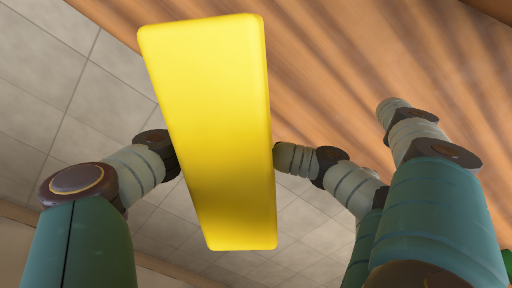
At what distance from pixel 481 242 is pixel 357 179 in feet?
0.268

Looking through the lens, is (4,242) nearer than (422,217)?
No

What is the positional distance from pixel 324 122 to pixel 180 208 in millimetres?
1439

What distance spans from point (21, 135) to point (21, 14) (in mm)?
685

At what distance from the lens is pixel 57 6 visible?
3.050 ft

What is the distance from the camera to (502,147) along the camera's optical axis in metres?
0.473

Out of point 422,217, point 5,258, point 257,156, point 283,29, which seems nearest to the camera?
point 422,217

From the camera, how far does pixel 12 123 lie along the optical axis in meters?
1.215

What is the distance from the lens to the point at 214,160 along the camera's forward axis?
0.135m

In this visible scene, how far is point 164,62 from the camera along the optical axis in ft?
0.350

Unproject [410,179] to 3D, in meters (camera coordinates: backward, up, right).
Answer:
(-0.089, -0.014, 0.063)

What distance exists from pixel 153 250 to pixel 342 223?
1579mm

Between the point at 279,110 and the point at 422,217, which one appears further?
the point at 279,110

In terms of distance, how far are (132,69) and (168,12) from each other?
89.1 cm

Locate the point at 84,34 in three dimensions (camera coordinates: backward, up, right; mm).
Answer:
(-987, 494, -774)

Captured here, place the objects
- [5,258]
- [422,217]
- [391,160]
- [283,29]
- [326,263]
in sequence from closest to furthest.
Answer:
[422,217]
[283,29]
[391,160]
[5,258]
[326,263]

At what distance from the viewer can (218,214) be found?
0.159 m

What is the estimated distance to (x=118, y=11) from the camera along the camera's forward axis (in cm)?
33.1

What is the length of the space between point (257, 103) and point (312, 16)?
11.68 inches

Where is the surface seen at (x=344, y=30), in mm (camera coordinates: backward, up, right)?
(-349, 181, 141)

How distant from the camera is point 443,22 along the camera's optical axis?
1.131 feet

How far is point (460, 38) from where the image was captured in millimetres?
357
